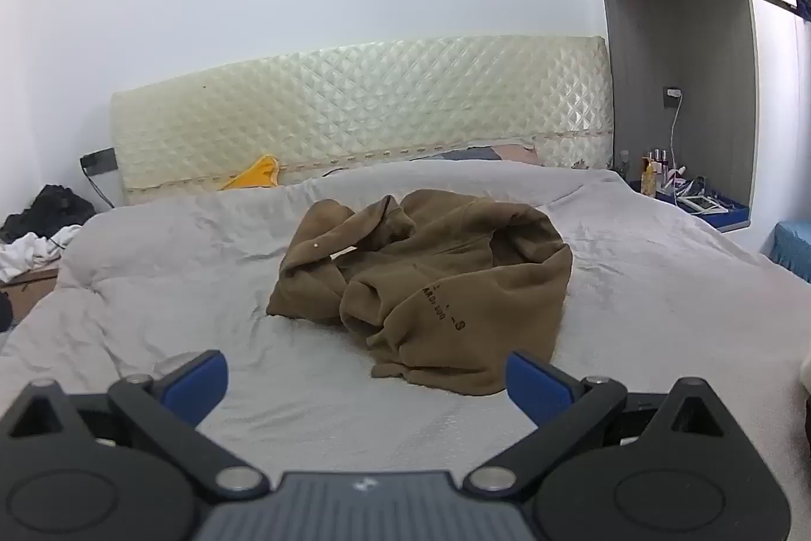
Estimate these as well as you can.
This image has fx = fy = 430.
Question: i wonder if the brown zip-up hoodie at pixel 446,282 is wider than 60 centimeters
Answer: Nope.

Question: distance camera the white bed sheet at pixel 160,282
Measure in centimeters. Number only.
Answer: 94.4

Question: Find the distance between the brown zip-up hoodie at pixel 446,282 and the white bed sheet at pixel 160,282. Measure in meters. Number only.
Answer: 0.706

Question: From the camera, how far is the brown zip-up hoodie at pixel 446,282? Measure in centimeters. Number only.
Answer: 58.2

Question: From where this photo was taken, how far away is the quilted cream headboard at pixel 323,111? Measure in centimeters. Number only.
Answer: 135.7

